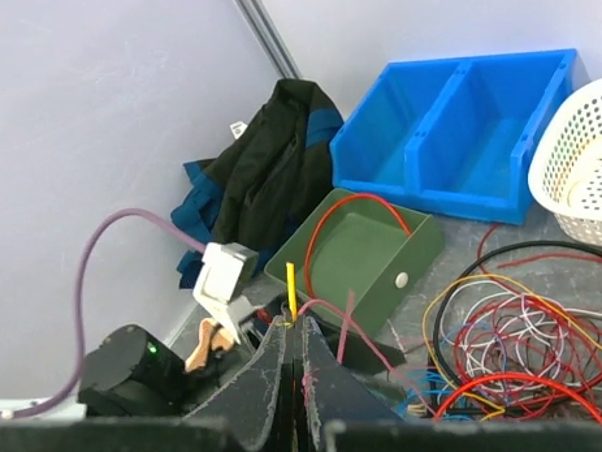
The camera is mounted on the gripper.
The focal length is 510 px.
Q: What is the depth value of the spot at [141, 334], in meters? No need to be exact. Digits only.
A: 0.39
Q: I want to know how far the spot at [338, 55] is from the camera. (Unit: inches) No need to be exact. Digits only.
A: 37
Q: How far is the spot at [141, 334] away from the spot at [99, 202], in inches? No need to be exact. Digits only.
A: 19
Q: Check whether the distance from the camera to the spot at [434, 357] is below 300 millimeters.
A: No
